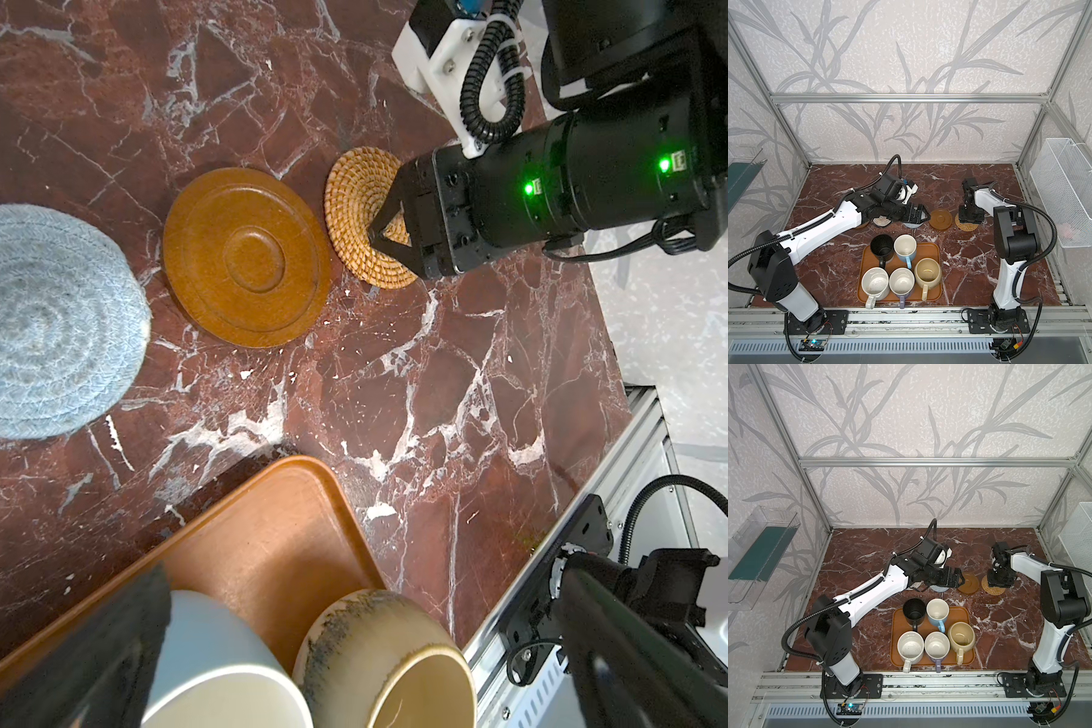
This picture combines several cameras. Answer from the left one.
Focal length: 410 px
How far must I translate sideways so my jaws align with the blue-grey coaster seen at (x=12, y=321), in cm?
16.8 cm to the left.
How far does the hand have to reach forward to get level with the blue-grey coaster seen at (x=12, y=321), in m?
Estimated 0.127 m.
